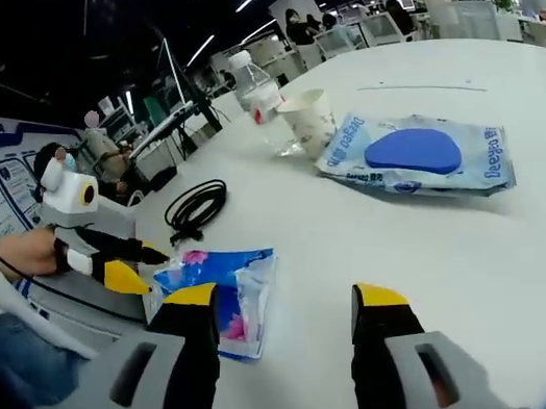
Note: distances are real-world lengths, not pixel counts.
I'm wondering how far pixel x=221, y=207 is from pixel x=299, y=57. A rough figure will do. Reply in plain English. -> distance from pixel x=299, y=57 to pixel x=221, y=207 is roughly 413 cm
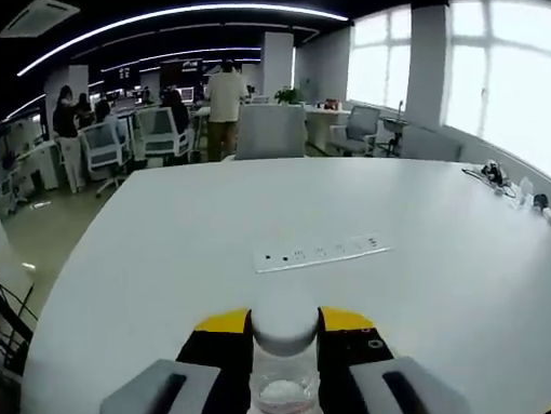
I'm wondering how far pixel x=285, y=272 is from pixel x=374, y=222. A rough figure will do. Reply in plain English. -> distance from pixel x=374, y=222 to pixel x=285, y=272 is roughly 28 cm
